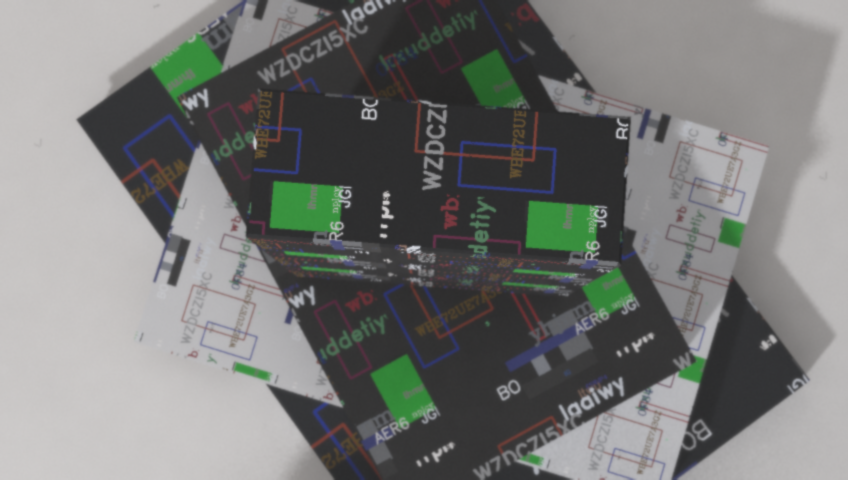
Question: The box @ <437, 192> — depth? Reply in plain English.
Answer: Maybe 16.4 inches.

Question: What's the range from the camera to the surface at <314, 321>? Reply in plain English.
Answer: The depth is 22.9 inches.

Question: Distance from the box @ <437, 192> to the surface at <528, 218>? Reply in plain English.
Answer: Roughly 0.9 inches in a straight line.

Question: Need the farther of the surface at <528, 218> and the surface at <709, 324> from the camera. Reply in plain English.
Answer: The surface at <709, 324> is deeper.

